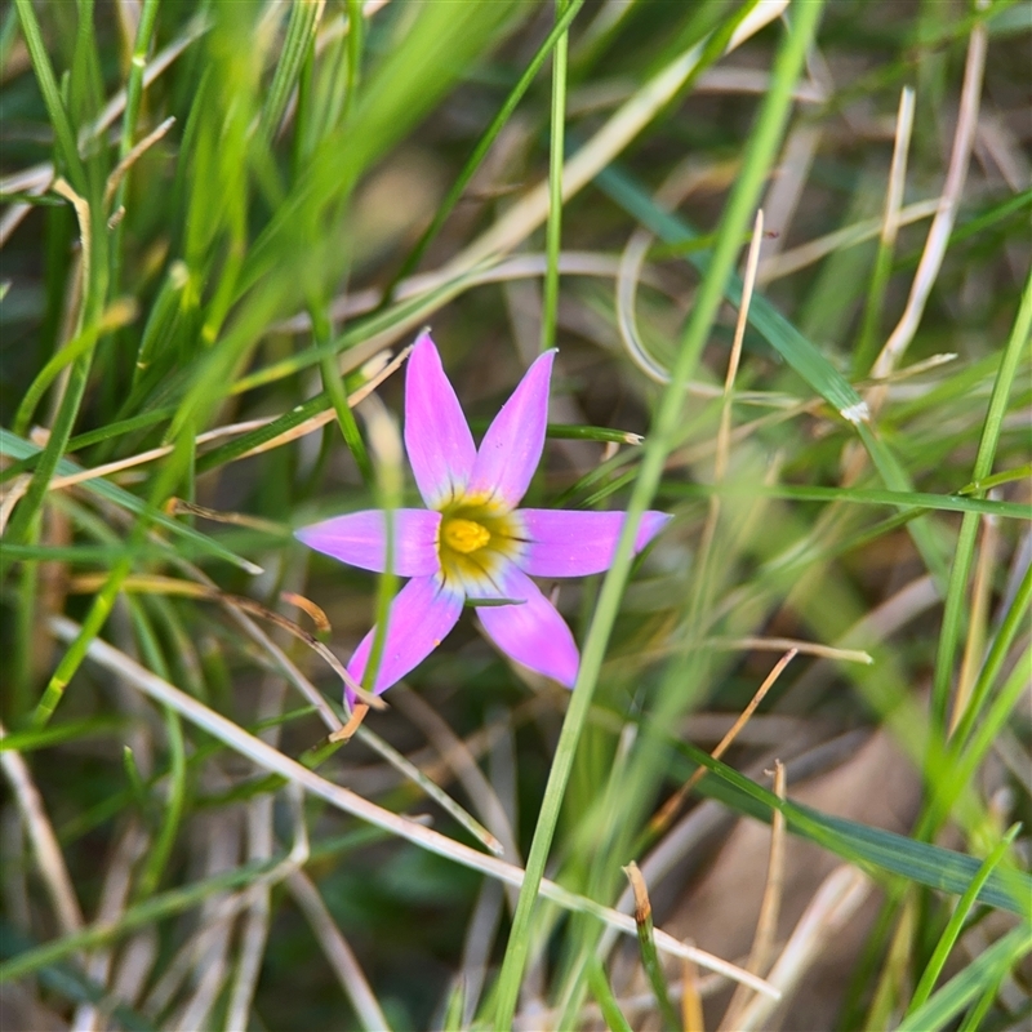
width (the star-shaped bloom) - 20mm
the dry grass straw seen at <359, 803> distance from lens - 90mm
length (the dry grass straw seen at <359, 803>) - 46mm
